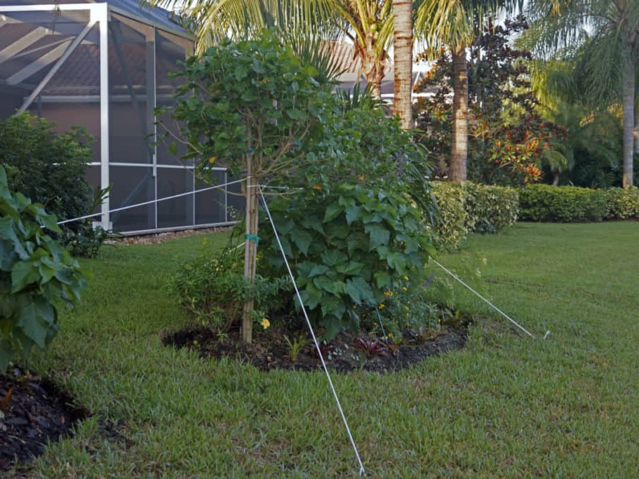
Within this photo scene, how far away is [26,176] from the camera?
6.67m

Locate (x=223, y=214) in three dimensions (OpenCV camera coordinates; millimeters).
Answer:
(-1986, -507, 14447)

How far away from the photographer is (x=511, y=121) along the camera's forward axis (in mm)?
18435

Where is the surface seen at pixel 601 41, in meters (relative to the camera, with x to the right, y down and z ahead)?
(8.97, -6.30, 22.50)

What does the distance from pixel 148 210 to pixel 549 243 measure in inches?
297

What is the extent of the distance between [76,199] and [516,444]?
5657 mm

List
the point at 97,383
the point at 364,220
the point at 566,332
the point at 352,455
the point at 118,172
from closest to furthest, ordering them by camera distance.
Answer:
1. the point at 352,455
2. the point at 97,383
3. the point at 364,220
4. the point at 566,332
5. the point at 118,172

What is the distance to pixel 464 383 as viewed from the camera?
4.05 metres

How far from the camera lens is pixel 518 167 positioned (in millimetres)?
17448

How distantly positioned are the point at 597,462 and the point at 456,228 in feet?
28.1

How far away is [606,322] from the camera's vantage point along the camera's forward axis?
6068 millimetres

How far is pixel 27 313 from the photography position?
2483 mm

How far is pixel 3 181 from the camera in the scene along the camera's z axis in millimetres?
2634

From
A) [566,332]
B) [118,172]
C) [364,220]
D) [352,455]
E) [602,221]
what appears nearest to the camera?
[352,455]

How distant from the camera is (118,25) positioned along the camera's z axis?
10914 millimetres

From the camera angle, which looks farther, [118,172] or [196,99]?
[118,172]

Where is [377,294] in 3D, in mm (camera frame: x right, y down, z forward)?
(353, 341, 4317)

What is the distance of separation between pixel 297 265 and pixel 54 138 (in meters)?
4.70

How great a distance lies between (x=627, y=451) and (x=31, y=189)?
5.83 meters

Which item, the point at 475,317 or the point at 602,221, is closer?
the point at 475,317

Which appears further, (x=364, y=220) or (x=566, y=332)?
(x=566, y=332)

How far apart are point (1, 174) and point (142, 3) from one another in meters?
8.94

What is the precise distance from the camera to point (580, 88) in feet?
79.4
